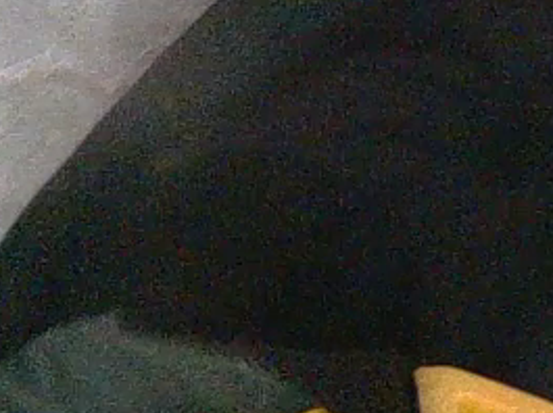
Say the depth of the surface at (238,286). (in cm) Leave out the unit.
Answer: 19.6
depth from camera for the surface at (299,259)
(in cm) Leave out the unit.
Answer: 19.5
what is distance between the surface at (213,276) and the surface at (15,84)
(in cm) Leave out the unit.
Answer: 6.1
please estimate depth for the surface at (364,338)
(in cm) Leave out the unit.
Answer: 20.0
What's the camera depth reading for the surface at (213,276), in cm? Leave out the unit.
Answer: 19.5
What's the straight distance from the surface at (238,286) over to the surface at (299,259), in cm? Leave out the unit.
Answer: 1.5
